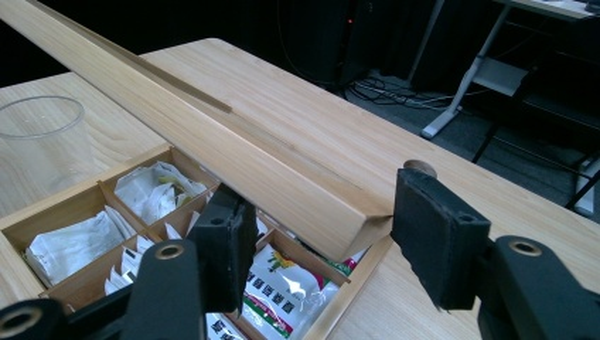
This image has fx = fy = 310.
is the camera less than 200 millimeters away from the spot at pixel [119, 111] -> no
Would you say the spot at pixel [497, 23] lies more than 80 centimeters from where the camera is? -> yes
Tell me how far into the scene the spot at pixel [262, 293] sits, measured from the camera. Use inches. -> 8.4 inches
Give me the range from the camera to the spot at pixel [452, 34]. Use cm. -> 199.5 centimeters
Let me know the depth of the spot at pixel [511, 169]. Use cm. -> 172.9 centimeters
